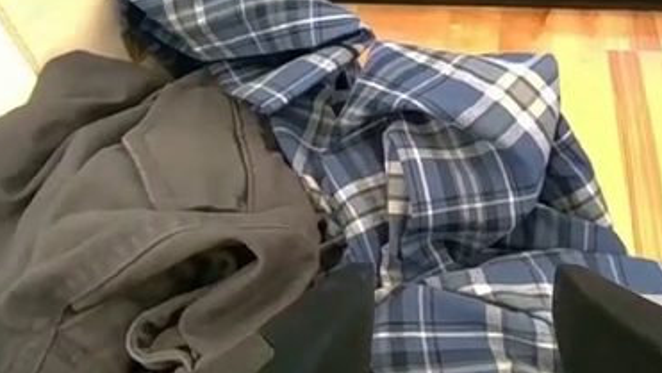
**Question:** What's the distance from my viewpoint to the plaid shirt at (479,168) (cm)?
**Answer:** About 24.7 centimetres.

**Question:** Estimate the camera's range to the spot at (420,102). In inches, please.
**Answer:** About 9.8 inches.

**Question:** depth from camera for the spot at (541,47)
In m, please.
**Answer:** About 0.509 metres.

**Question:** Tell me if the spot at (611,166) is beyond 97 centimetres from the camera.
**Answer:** No.

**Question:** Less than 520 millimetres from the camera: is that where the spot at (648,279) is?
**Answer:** Yes.

